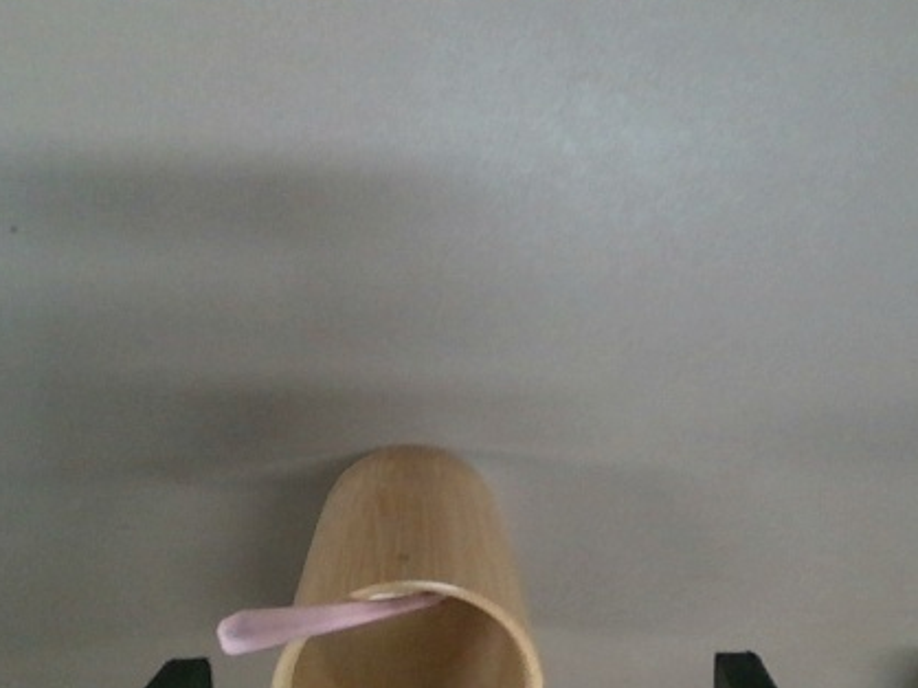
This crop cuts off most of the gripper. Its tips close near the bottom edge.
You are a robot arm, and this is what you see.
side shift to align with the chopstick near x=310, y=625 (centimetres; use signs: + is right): -4
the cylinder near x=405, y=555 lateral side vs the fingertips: left
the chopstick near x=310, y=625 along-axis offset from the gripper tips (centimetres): 4
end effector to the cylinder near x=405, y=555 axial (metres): 0.10
